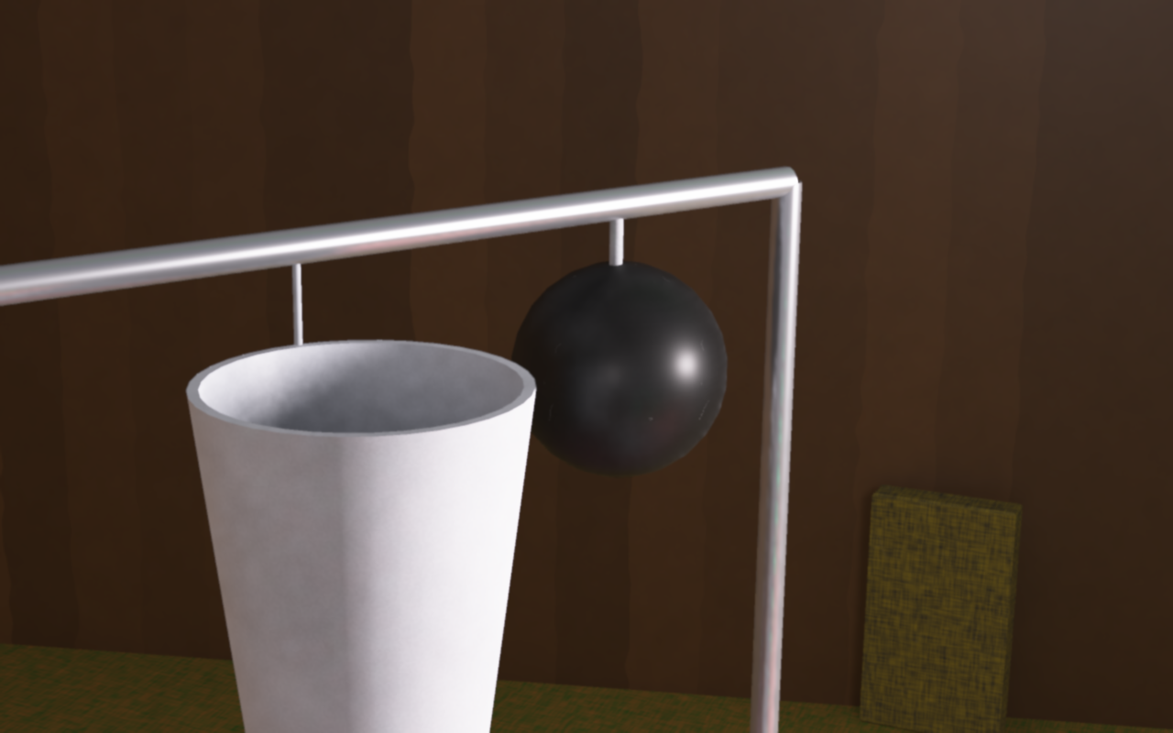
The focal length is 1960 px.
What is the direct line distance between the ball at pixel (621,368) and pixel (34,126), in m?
2.81
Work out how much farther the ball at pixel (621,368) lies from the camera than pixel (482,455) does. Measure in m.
0.10
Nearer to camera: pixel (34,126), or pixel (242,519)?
pixel (242,519)
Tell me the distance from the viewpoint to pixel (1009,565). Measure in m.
3.04
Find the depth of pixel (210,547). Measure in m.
3.36
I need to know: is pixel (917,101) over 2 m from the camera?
Yes
